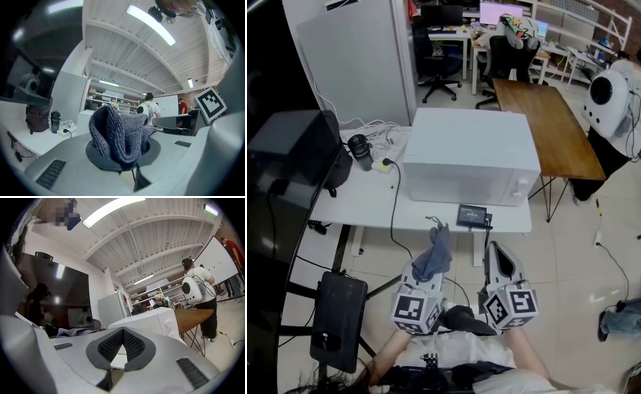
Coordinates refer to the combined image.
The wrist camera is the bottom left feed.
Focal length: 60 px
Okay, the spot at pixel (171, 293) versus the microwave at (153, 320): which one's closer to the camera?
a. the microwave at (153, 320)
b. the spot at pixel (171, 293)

a

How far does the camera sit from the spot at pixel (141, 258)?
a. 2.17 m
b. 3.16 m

a

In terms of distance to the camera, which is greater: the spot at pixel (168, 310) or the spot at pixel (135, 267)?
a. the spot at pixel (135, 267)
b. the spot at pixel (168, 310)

a

